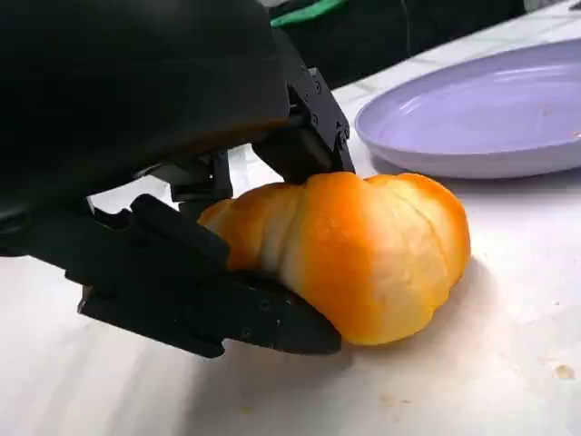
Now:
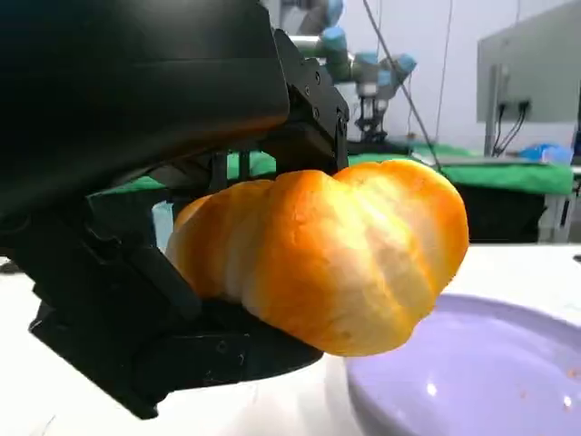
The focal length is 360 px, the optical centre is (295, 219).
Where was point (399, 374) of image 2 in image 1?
[430, 142]
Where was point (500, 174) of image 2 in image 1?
out of view
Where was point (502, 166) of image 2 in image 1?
out of view
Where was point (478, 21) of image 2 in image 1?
out of view
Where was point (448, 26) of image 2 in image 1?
out of view
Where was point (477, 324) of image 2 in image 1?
[496, 81]
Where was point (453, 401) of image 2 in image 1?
[489, 142]
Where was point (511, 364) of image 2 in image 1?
[539, 98]
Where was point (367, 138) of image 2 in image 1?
out of view
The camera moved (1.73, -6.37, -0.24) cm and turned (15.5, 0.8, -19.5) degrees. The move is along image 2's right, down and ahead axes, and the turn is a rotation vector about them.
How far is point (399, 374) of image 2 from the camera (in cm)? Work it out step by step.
Same point in image 1: (430, 142)
Lens distortion: small
With the camera's turn undone = (430, 142) rotated by (-15.5, -0.8, 19.5) degrees = (425, 287)
Disparity in y = 287 − 374 = -87 px
Pixels from centre = 287 − 219 = 68 px
Depth = (focal length × move down − pixels from centre × move ahead) ÷ disparity = (360 × (-6.37) − 68 × (-0.24)) ÷ (-87) = (-2293.2 − (-16.32)) ÷ (-87) = -2276.88 ÷ (-87) = 26.2 cm
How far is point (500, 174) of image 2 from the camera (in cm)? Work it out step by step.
Same point in image 1: out of view, so can't triangulate
Depth ≈ 83.5 cm
